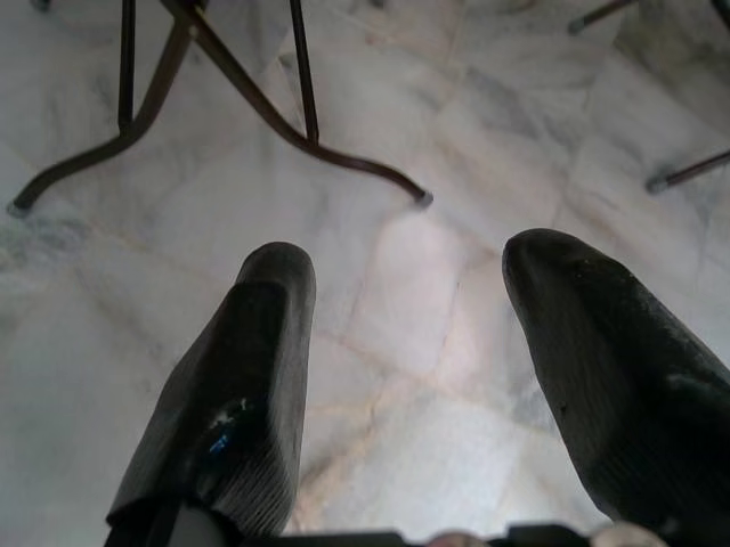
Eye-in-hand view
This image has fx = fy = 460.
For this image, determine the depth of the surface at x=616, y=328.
63 millimetres.
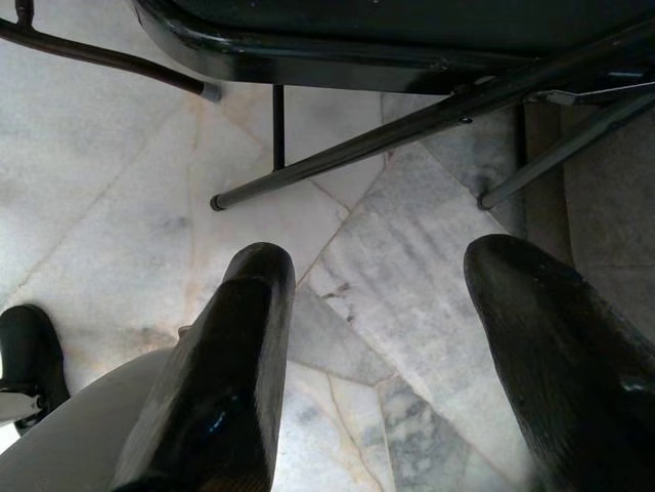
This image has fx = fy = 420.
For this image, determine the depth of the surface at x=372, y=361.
656 millimetres.
